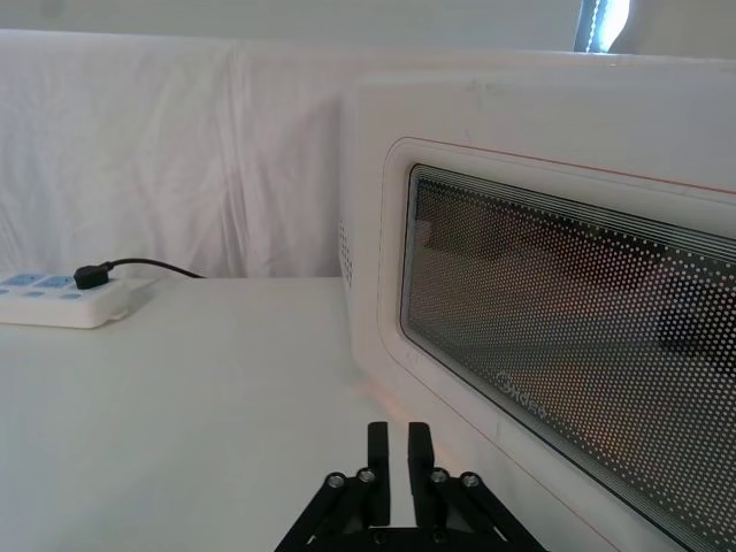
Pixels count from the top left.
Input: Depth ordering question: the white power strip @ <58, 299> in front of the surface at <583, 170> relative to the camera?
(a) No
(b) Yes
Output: (a) No
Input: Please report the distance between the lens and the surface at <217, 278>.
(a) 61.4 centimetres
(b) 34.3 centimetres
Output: (a) 61.4 centimetres
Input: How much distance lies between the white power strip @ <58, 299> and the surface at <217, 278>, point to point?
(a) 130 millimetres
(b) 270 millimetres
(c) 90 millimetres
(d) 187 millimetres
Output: (d) 187 millimetres
